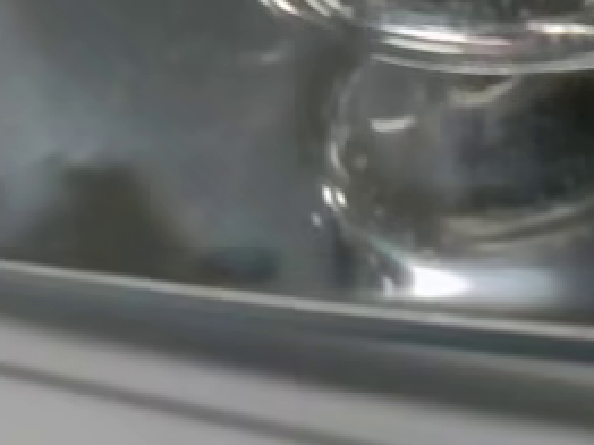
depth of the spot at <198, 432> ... 112 mm
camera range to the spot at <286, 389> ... 113 mm
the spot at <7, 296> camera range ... 131 mm
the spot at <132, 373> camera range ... 120 mm
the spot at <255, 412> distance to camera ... 112 mm
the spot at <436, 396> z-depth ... 107 mm
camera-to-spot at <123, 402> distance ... 117 mm
